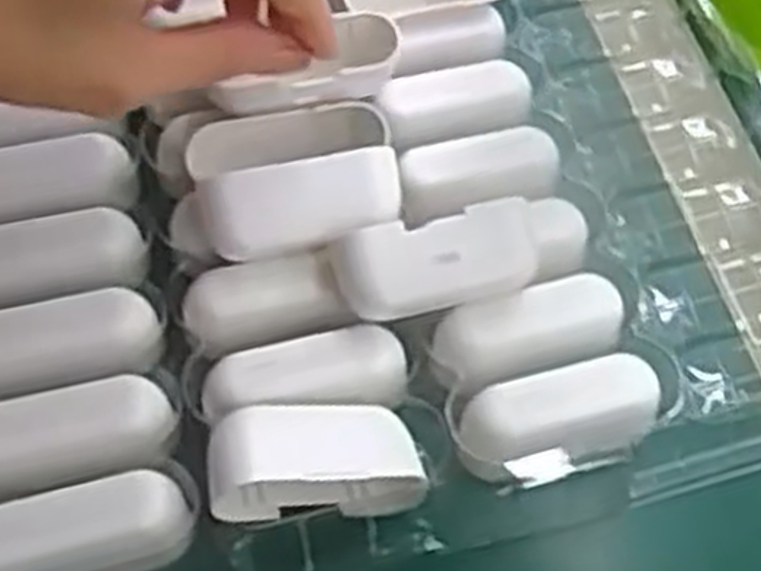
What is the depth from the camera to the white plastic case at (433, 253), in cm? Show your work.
Edge pixels: (337, 283), (535, 243)
Physical size parallel to the image plane ≈ 6.5 cm
Size in pixels = √((535 − 337)² + (283 − 243)²) = 202 px
Focal length ≈ 1150 px
Distance = focal length × physical size / size in pixels = 1150 × 6.5 / 202 = 37.0 cm
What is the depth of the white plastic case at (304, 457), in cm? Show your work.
Edge pixels: (207, 469), (420, 457)
Physical size parallel to the image plane ≈ 6.3 cm
Size in pixels = √((420 − 207)² + (469 − 457)²) = 213 px
Distance = focal length × physical size / size in pixels = 1150 × 6.3 / 213 = 34.0 cm
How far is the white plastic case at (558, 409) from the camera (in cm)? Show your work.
Edge pixels: (458, 443), (661, 389)
Physical size parallel to the image plane ≈ 6.6 cm
Size in pixels = √((661 − 458)² + (443 − 389)²) = 210 px
Distance = focal length × physical size / size in pixels = 1150 × 6.6 / 210 = 36.1 cm
